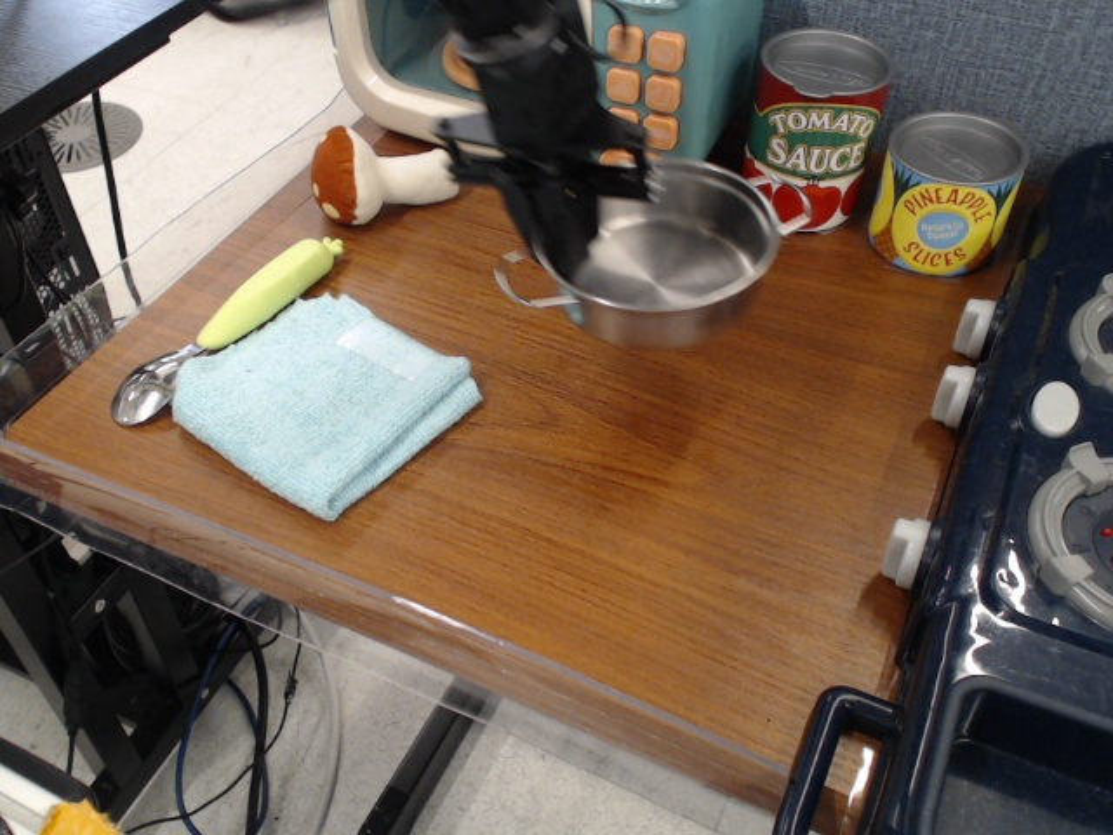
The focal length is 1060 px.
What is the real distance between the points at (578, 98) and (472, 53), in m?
0.05
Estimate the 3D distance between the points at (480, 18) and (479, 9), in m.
0.003
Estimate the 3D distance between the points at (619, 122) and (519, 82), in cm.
4.4
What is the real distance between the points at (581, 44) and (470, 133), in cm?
5.9
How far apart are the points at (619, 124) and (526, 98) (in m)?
0.04
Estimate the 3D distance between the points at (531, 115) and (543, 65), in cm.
2.0
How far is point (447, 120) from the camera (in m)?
0.46
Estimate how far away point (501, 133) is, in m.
0.43
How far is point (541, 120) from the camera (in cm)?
41.6
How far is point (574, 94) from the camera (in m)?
0.43
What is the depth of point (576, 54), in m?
0.42
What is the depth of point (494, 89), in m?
0.41
